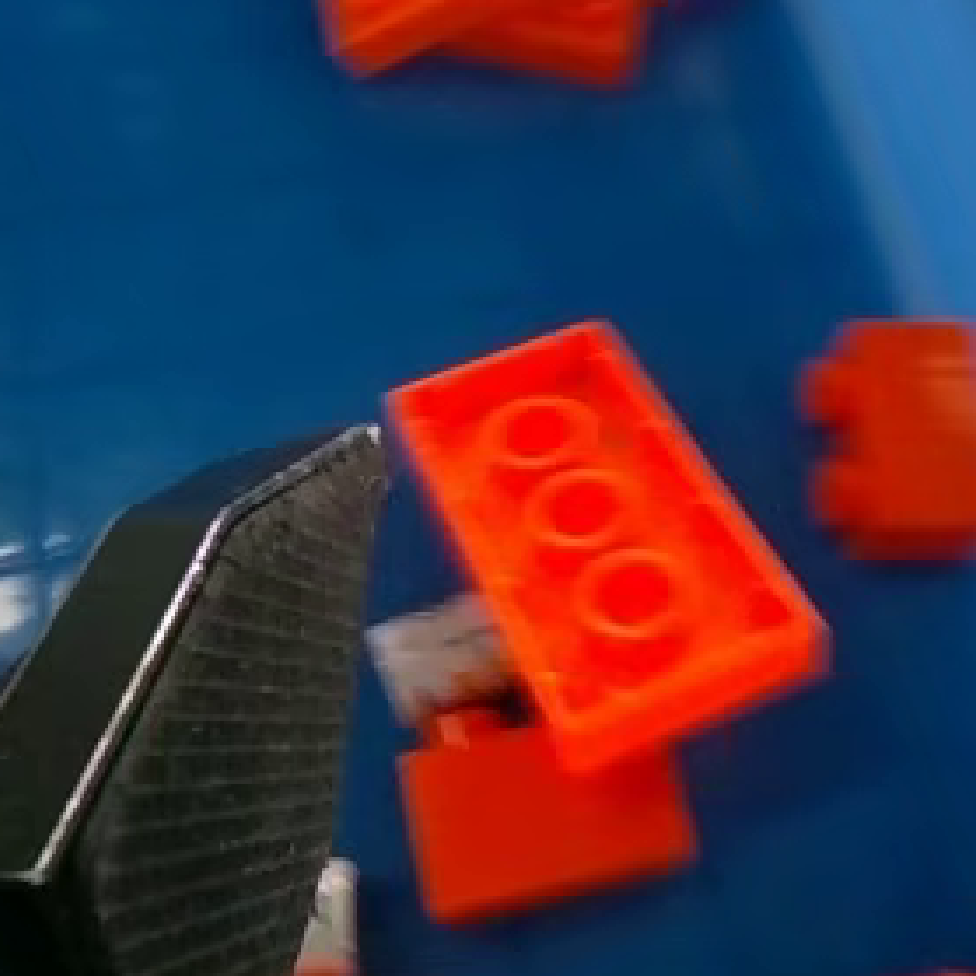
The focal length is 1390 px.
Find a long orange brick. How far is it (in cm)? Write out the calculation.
Pixel: (603, 547)
Edges: (482, 596), (719, 477)
Apparent size = √((719 - 482)² + (596 - 477)²) = 265 px
Physical size ≈ 3.0 cm
Distance = focal length × physical size / apparent size = 1390 × 3.0 / 265 = 15.7 cm
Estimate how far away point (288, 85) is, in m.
0.207
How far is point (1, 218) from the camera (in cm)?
19.1
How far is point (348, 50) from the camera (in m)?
0.200
